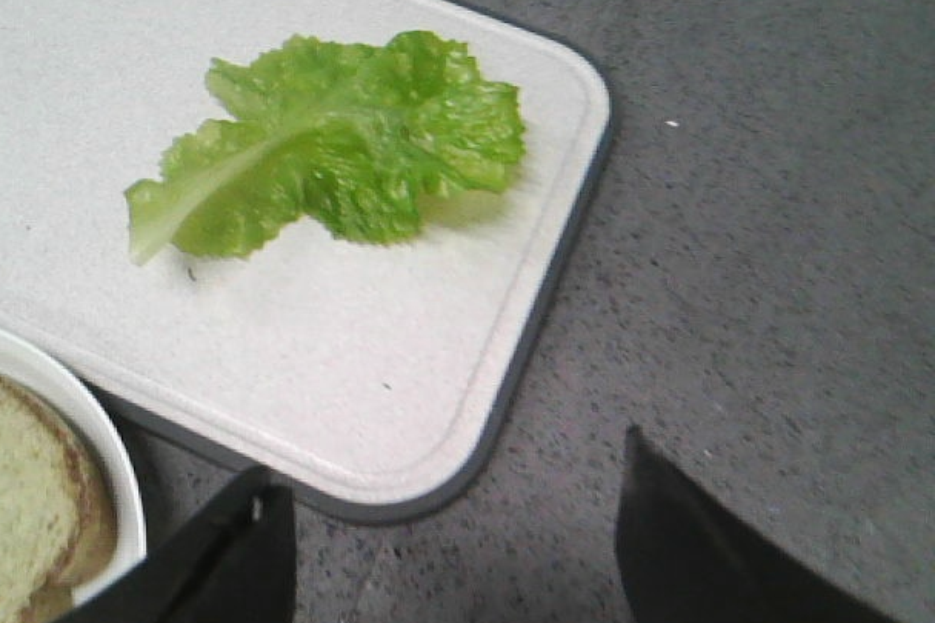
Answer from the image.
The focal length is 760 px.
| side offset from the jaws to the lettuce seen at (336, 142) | Left by 0.045 metres. |
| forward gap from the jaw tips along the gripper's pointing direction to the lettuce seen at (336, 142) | 0.202 metres. |
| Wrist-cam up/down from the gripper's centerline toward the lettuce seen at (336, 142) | Up. |
